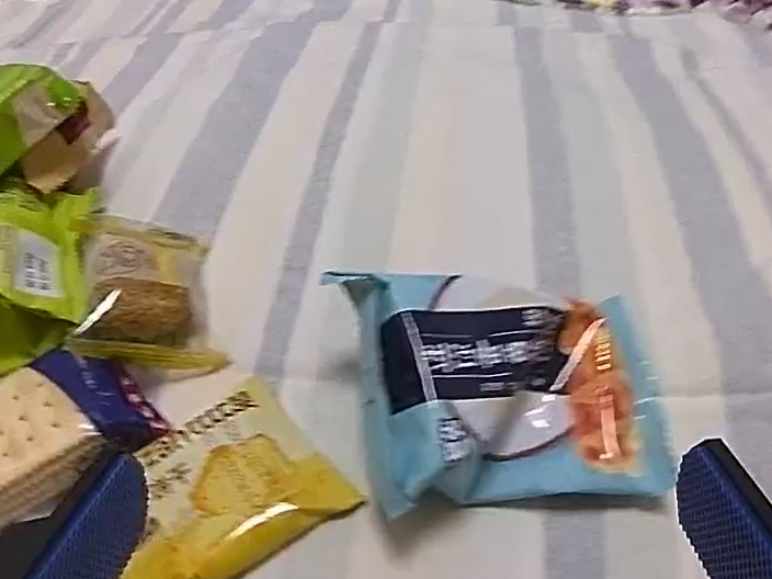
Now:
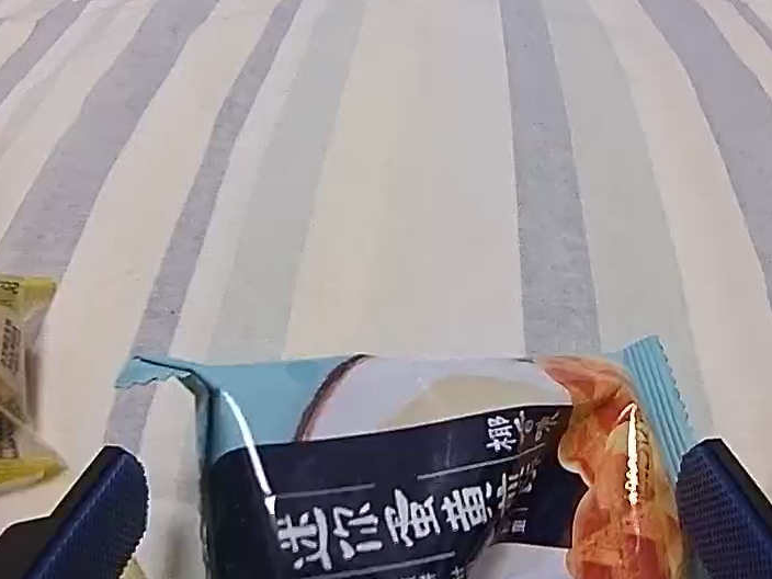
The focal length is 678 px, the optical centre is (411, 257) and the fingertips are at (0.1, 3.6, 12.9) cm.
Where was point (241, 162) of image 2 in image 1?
[341, 175]
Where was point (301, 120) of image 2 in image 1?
[380, 149]
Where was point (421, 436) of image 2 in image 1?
[492, 314]
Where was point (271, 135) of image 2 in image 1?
[361, 158]
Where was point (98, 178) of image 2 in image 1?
[231, 176]
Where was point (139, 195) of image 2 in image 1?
[266, 191]
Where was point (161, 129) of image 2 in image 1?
[274, 146]
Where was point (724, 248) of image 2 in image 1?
[665, 248]
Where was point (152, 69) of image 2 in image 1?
[259, 100]
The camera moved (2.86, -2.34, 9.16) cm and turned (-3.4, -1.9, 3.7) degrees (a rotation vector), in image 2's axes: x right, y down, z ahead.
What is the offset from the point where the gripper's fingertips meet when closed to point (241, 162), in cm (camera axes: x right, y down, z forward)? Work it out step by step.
Same point in image 1: (341, 175)
Lens distortion: small
Corrected for the turn = (341, 175) rotated by (3.4, 1.9, -3.7) degrees = (357, 138)
Disparity in x = 357 − 241 = 116 px
Pixels from centre = 357 − 411 = -54 px
Depth = (focal length × move right − pixels from centre × move ahead) ÷ disparity = (678 × 2.86 − (-54) × 9.16) ÷ 116 = (1939.08 − (-494.64)) ÷ 116 = 2433.72 ÷ 116 = 21.0 cm
Right of the camera = (x − centre x) × depth ÷ focal length = (241 − 411) × 21.0 ÷ 678 = -5.3 cm
Down from the camera = (y − centre y) × depth ÷ focal length = (162 − 257) × 21.0 ÷ 678 = -2.9 cm
From the fingertips = (right, down, depth) − fingertips = (-5.3, -2.9, 21.0) − (0.1, 3.6, 12.9) = (-5.4, -6.5, 8.1) cm
Between the fingers? no
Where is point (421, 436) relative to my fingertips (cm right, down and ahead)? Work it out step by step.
Same point in image 1: (492, 314)
Lens distortion: small
Corrected for the turn = (492, 314) rotated by (3.4, 1.9, -3.7) degrees = (517, 268)
Disparity in y = 268 − 436 = -168 px
Pixels from centre = 268 − 257 = 11 px
Depth = (focal length × move down − pixels from centre × move ahead) ÷ disparity = (678 × (-2.34) − 11 × 9.16) ÷ (-168) = (-1586.52 − 100.76) ÷ (-168) = -1687.28 ÷ (-168) = 10.0 cm
Right of the camera = (x − centre x) × depth ÷ focal length = (421 − 411) × 10.0 ÷ 678 = 0.1 cm
Down from the camera = (y − centre y) × depth ÷ focal length = (436 − 257) × 10.0 ÷ 678 = 2.6 cm
From the fingertips = (right, down, depth) − fingertips = (0.1, 2.6, 10.0) − (0.1, 3.6, 12.9) = (0.0, -1.0, -2.9) cm
Between the fingers? maybe
